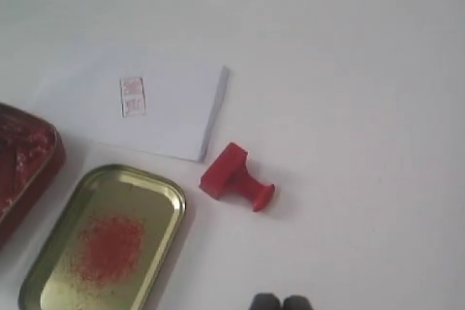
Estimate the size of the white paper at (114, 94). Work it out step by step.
Real span ≈ 15.1 cm
Opposite edges: (44, 80), (215, 114)
Span in the image = √((215 − 44)² + (114 − 80)²) = 174 px
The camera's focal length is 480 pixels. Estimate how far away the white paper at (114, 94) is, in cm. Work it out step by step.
Depth = focal length × real span / span in the image = 480 × 15.1 / 174 = 41.7 cm
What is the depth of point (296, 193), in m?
0.393
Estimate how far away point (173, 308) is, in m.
0.345
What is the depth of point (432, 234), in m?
0.386
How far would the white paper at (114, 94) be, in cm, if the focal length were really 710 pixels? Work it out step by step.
Depth = focal length × real span / span in the image = 710 × 15.1 / 174 = 61.6 cm
